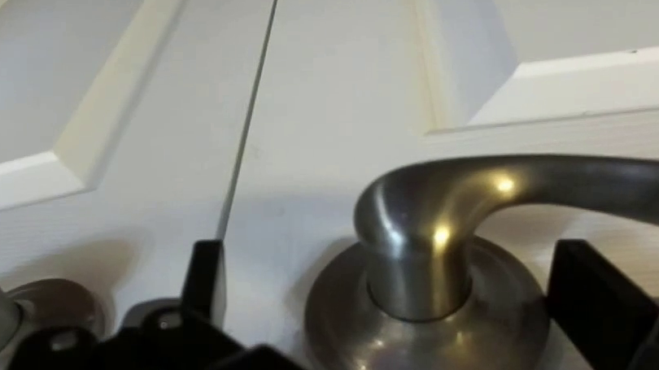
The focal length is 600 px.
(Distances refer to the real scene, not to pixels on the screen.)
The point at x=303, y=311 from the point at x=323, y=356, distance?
2.4cm
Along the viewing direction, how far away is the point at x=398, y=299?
14.6cm
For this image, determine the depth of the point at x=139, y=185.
26.1cm
